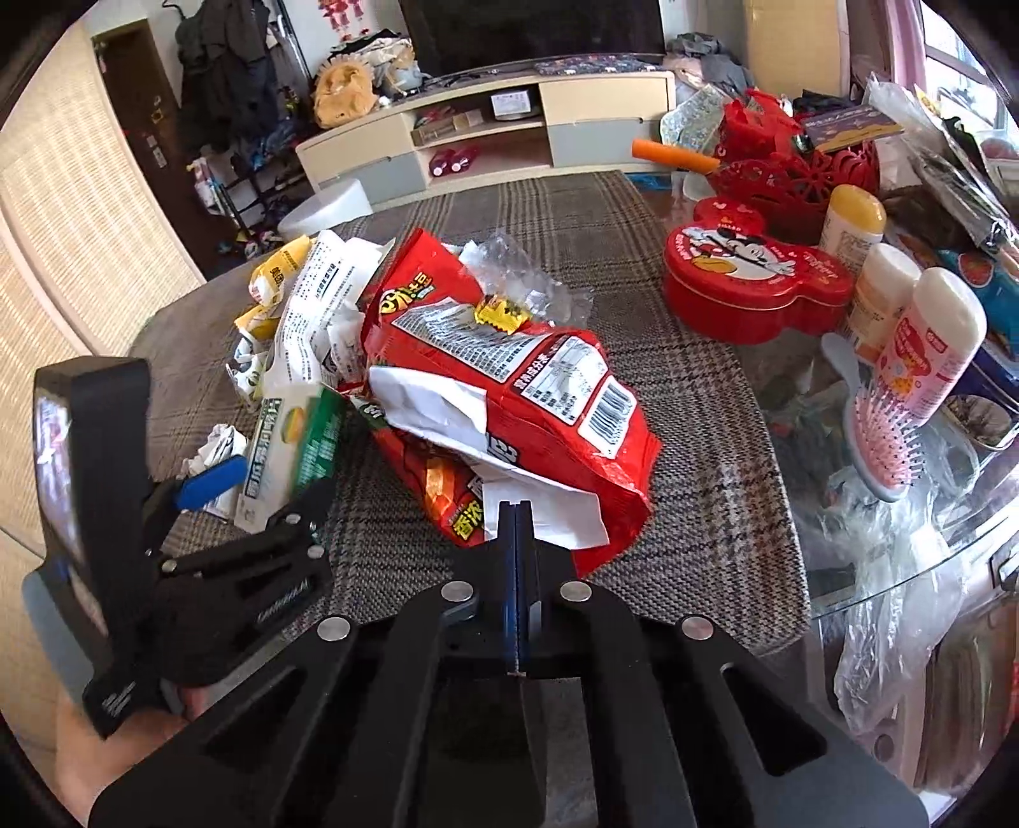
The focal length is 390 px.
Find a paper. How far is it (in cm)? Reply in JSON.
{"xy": [444, 412], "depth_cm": 16.5}
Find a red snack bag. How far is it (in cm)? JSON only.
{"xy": [589, 438], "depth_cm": 15.9}
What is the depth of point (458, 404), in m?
0.16
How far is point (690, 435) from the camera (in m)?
0.20
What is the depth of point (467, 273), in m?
0.23
